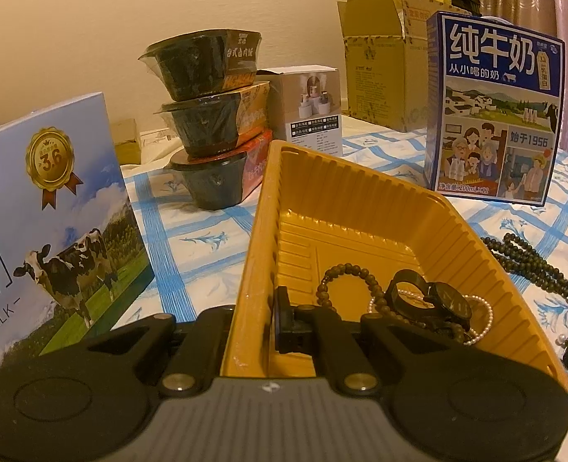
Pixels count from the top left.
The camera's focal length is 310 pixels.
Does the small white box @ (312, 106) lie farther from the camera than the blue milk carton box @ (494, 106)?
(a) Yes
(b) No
(a)

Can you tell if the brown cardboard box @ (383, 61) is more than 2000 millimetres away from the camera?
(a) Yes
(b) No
(b)

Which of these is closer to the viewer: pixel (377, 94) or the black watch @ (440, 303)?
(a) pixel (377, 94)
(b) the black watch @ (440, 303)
(b)

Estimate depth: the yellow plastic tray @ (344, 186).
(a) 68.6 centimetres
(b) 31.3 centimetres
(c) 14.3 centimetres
(b)

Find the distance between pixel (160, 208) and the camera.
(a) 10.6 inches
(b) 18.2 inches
(b)

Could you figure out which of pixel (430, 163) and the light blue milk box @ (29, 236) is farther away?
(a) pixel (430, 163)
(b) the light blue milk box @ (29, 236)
(a)

